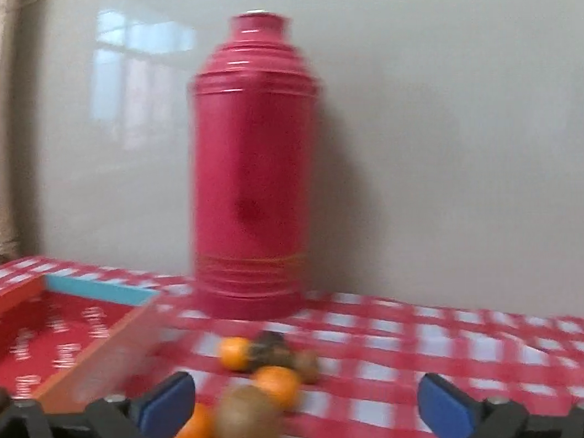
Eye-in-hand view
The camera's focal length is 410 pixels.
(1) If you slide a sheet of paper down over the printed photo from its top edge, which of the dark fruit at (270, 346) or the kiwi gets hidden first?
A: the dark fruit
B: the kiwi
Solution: A
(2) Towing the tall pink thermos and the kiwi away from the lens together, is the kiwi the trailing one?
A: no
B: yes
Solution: B
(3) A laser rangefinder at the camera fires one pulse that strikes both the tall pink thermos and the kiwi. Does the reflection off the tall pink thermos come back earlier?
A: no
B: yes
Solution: A
